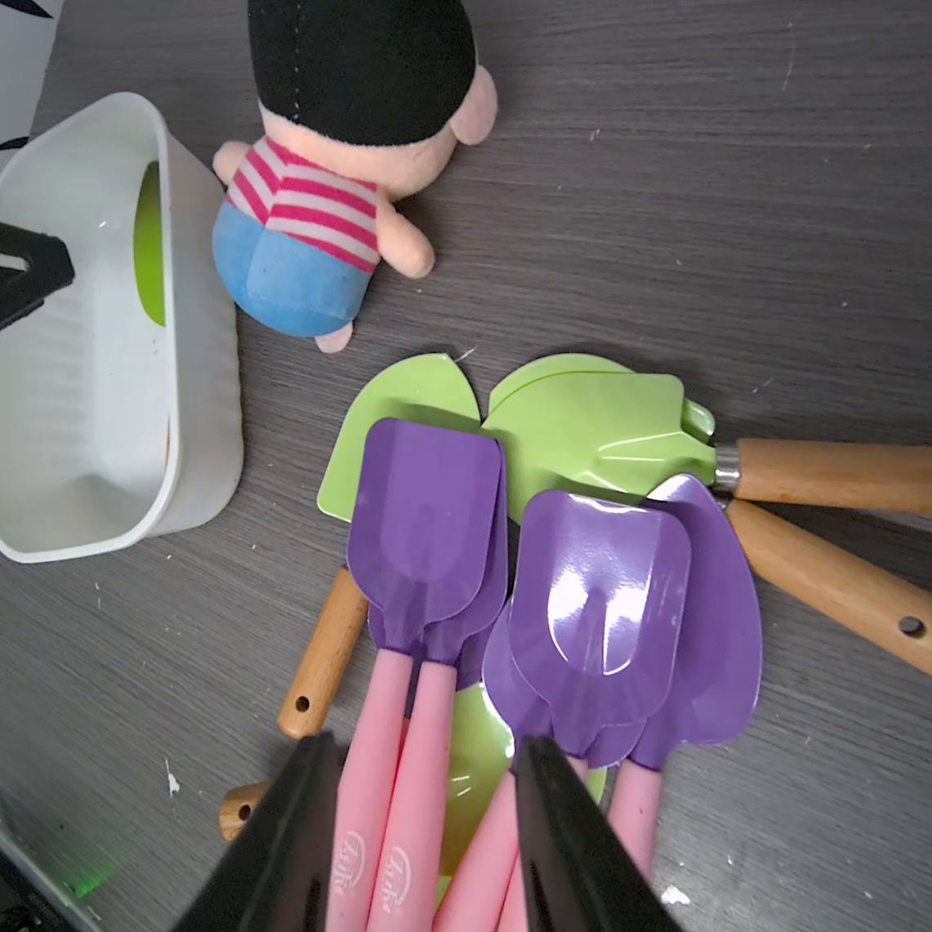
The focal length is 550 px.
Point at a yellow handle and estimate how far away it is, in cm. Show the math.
Pixel: (880, 605)
Opposite edges: (830, 617), (861, 560)
Size in pixels = √((861 - 830)² + (617 - 560)²) = 65 px
Real size ≈ 2.1 cm
Depth = focal length × real size / size in pixels = 550 × 2.1 / 65 = 17.8 cm
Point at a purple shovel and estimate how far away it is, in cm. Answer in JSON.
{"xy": [711, 701], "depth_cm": 21.3}
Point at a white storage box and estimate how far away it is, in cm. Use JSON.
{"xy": [107, 391], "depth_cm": 39.1}
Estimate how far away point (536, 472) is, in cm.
25.3
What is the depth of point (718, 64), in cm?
25.3
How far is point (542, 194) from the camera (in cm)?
28.0
